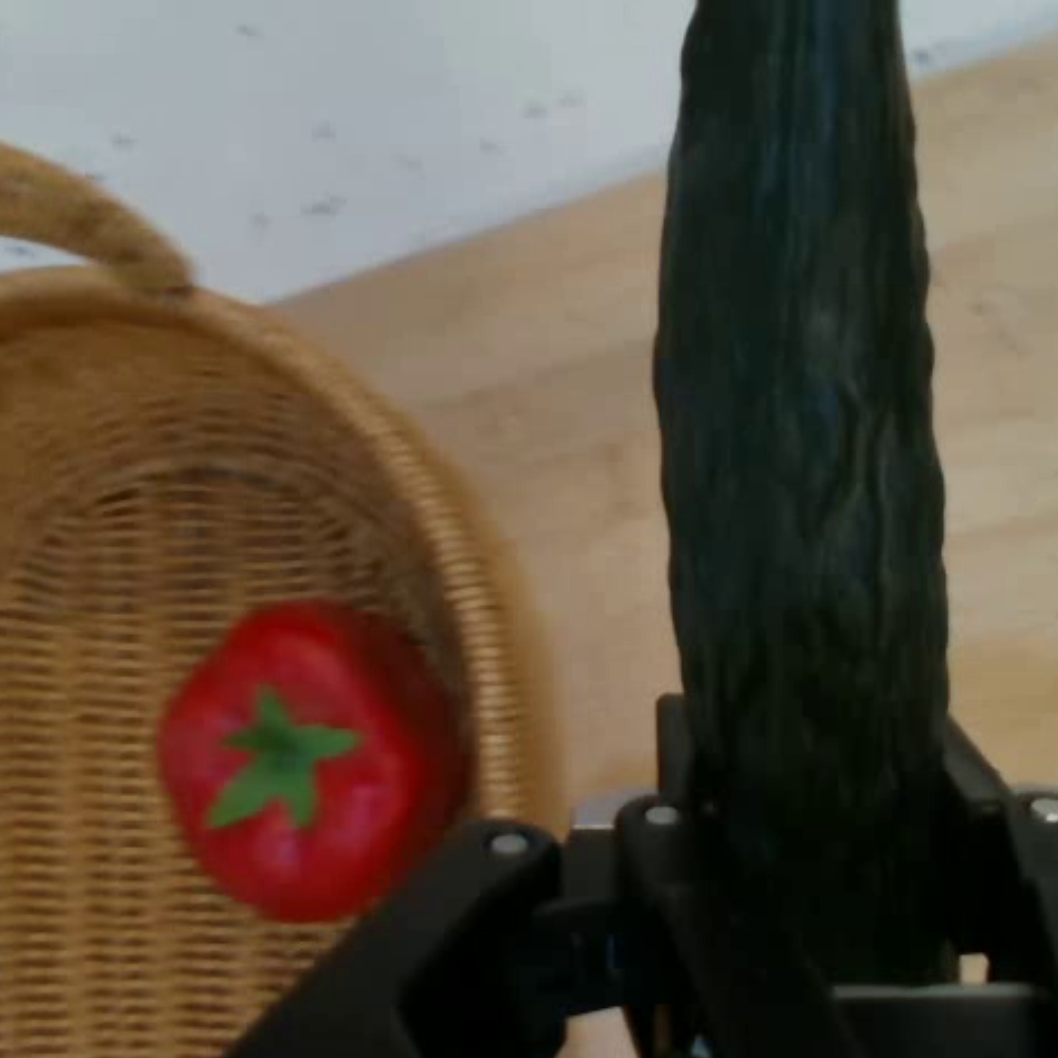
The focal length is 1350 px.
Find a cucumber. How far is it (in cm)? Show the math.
Location: (801, 451)
Opposite edges: (664, 499), (941, 477)
Size in the image = √((941 − 664)² + (499 − 477)²) = 278 px
True size ≈ 2.9 cm
Distance = focal length × true size / size in the image = 1350 × 2.9 / 278 = 14.1 cm
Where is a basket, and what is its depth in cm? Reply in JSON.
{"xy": [36, 673], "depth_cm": 42.2}
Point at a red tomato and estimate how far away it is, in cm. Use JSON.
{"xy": [305, 758], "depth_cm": 33.8}
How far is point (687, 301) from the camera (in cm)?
14.1
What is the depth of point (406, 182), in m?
0.387
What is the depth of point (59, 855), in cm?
41.8
